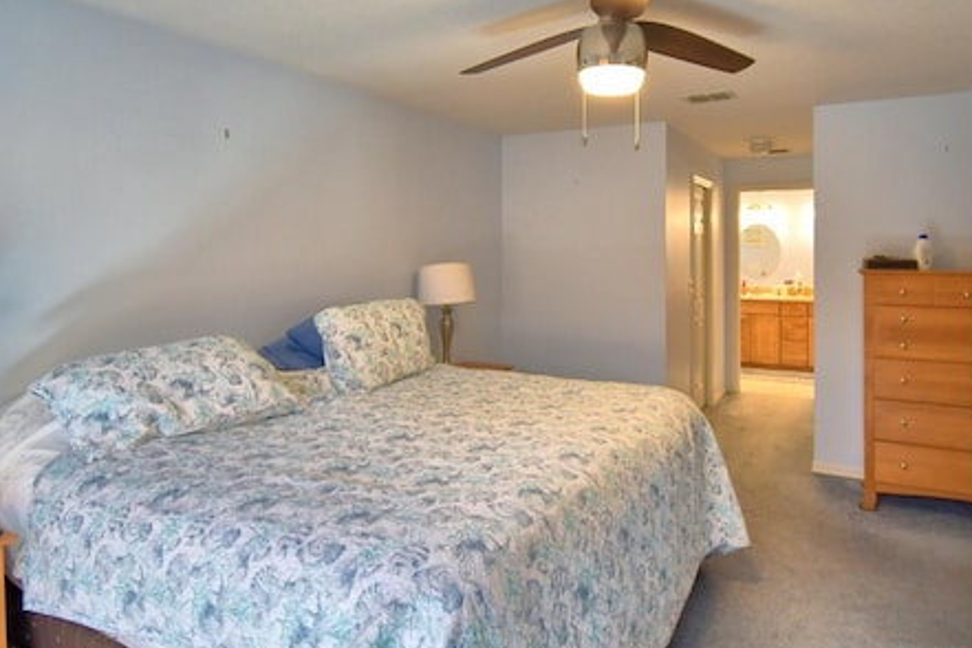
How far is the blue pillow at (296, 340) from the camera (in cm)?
303.7
